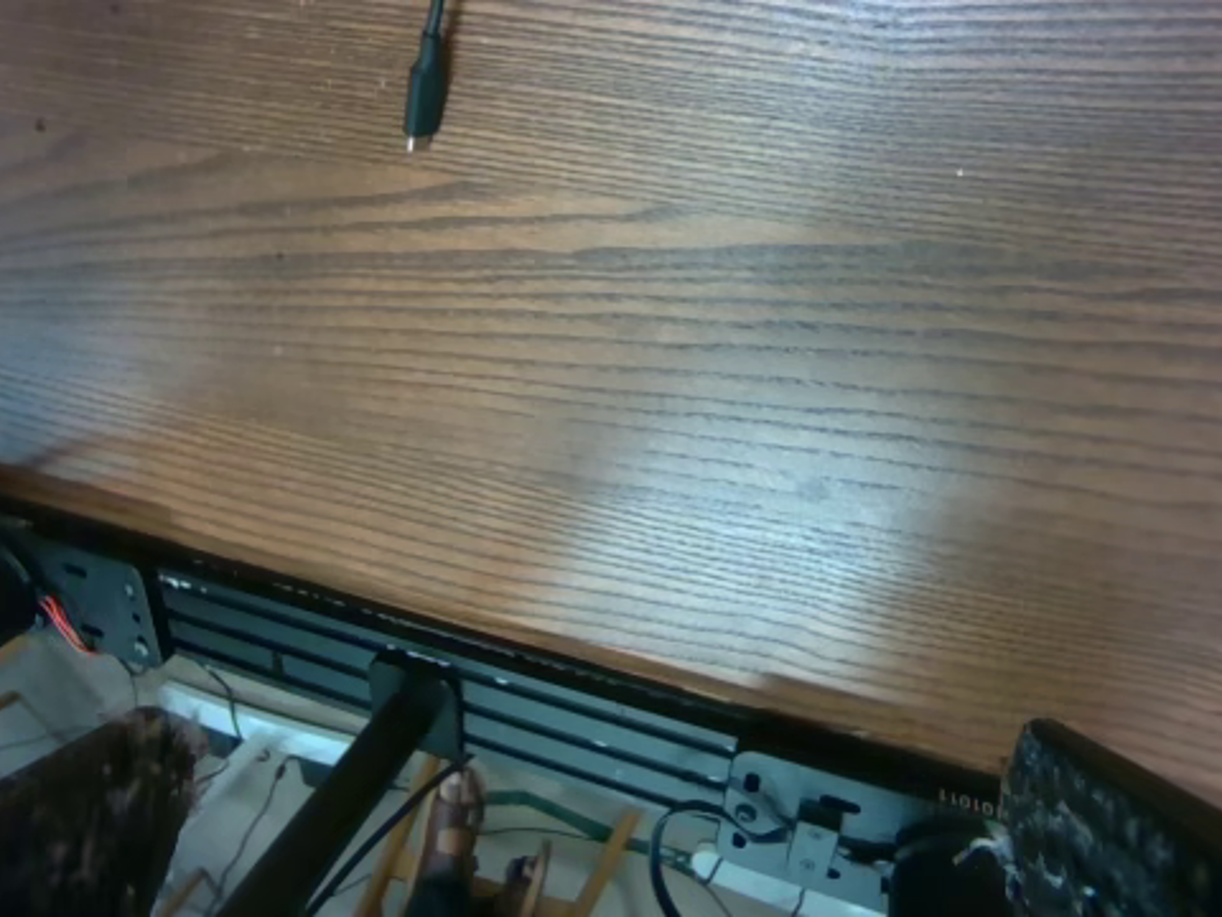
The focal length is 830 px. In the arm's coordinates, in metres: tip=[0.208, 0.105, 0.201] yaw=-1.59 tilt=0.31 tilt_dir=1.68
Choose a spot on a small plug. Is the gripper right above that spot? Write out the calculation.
Small plug: pixel (426, 80)
Where the gripper would land: (802, 288)
Error right in the image ≈ -0.130 m
Error up in the image ≈ 0.061 m
Image right, in the arm's axes = (cos(yaw), sin(yaw)) = (cos(-1.59), sin(-1.59)) = (-0.019, -1.000)
Image up, in the arm's axes = (-sin(yaw), cos(yaw)) = (1.000, -0.019)
Move = error right × image right + error up × image up = -0.130 × (-0.019, -1.000) + 0.061 × (1.000, -0.019) = (0.063, 0.129) m
Goal = tip + move = (0.208, 0.105) + (0.063, 0.129) = (0.271, 0.234) m
Distance to move = √(0.063² + 0.129²) = 0.144 m
Lined up (within 0.02 m)? 0.144 ≥ 0.02, so no
